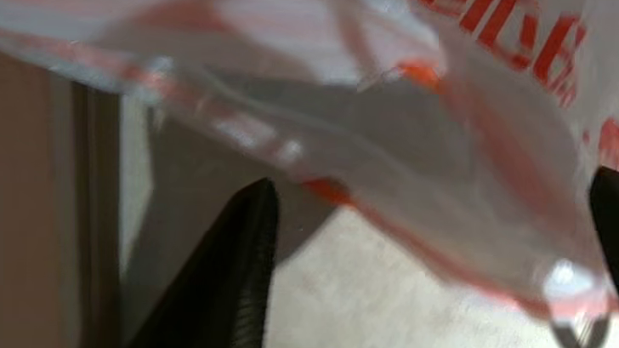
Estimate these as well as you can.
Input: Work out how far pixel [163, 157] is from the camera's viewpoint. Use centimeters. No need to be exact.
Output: around 39 cm
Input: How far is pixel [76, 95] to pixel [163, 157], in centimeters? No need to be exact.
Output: around 6 cm
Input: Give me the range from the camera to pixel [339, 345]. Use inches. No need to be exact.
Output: around 15 in
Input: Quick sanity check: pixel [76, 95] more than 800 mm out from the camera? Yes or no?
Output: no
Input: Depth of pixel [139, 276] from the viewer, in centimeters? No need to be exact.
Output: around 44 cm
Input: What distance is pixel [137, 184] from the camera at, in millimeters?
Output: around 410 mm
